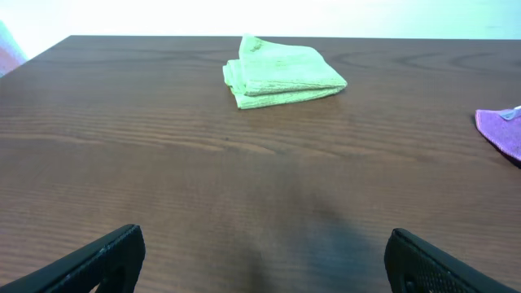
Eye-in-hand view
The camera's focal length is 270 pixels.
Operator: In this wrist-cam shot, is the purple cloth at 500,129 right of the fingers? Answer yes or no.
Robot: Yes.
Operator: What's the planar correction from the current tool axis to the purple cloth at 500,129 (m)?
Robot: 0.293 meters right and 0.051 meters down.
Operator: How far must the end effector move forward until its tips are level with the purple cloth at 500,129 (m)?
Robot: 0.228 meters.
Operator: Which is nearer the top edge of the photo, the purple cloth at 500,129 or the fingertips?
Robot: The purple cloth at 500,129.
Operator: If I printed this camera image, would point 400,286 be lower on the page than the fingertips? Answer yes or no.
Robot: Yes.
